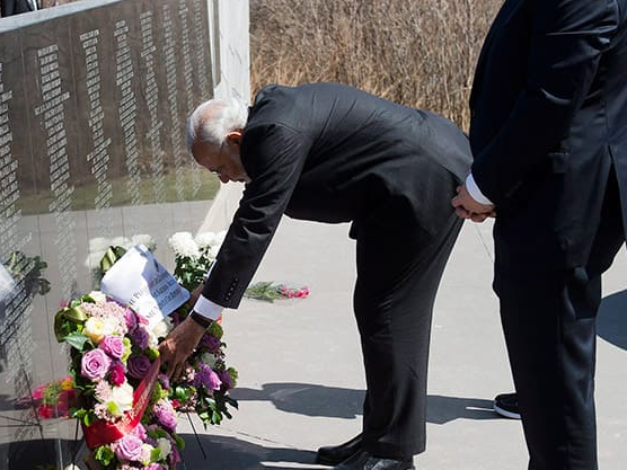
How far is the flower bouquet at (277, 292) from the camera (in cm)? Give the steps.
Endpoints: (248, 288), (307, 296)
Physical size ≈ 34.8 cm
Apparent size = √((307 - 248)² + (296 - 288)²) = 60 px
Focal length ≈ 1150 px
Depth = focal length · physical size / apparent size = 1150 · 34.8 / 60 = 667.0 cm
